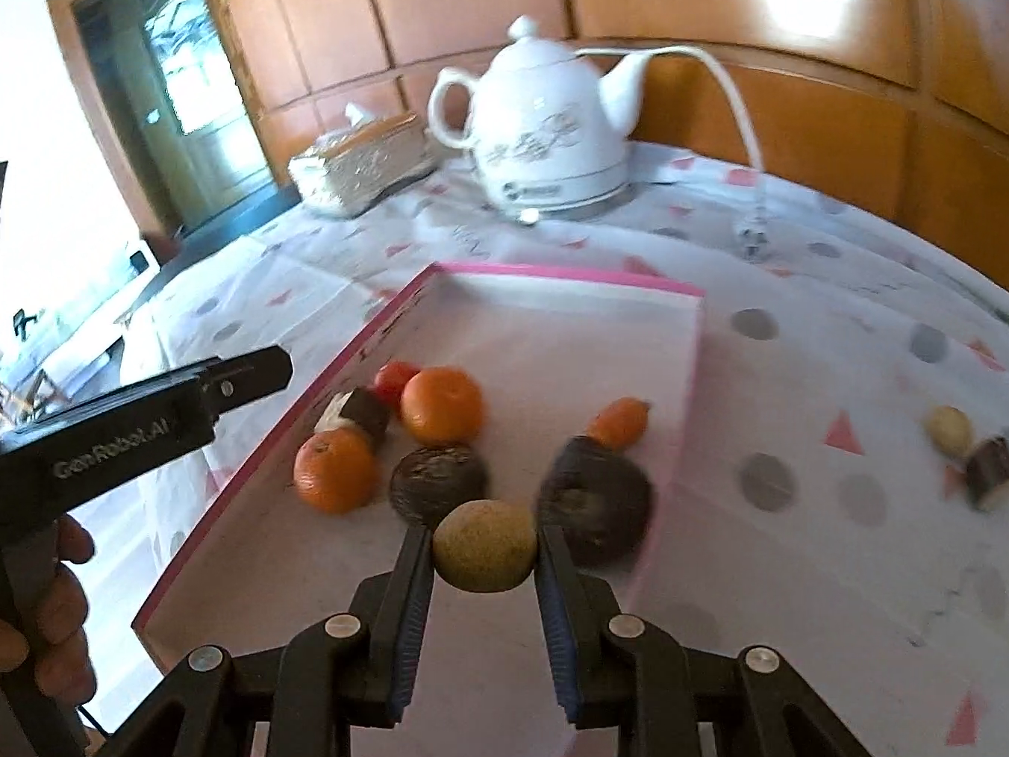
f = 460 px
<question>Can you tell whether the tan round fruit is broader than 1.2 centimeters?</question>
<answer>Yes</answer>
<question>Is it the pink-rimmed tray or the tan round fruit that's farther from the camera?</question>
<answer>The pink-rimmed tray is farther.</answer>
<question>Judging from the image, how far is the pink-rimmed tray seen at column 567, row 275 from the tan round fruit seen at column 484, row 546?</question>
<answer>I get 20.9 centimeters.</answer>
